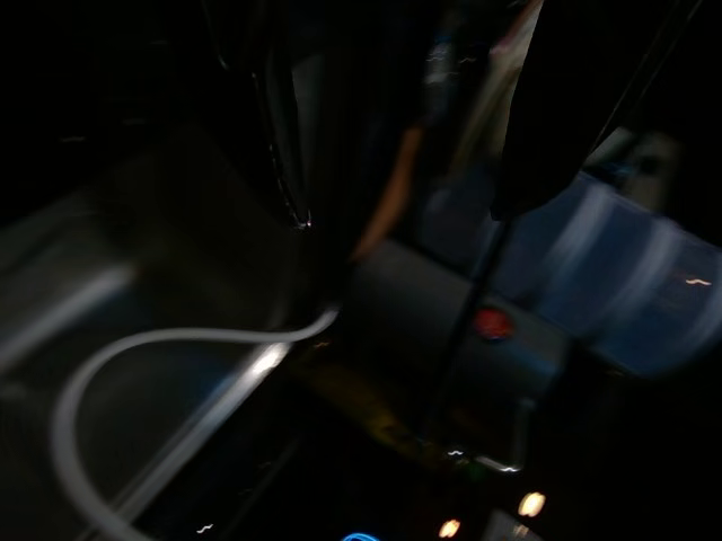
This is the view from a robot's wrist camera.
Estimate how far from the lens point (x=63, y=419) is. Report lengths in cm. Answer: 39.9 cm.
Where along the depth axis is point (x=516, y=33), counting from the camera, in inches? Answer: 17.3 in.
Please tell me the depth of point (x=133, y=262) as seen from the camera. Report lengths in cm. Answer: 48.1 cm.
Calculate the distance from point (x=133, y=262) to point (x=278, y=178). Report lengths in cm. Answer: 46.2 cm.
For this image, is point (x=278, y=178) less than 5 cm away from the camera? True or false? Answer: False.
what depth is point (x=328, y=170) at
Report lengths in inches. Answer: 13.2 in.
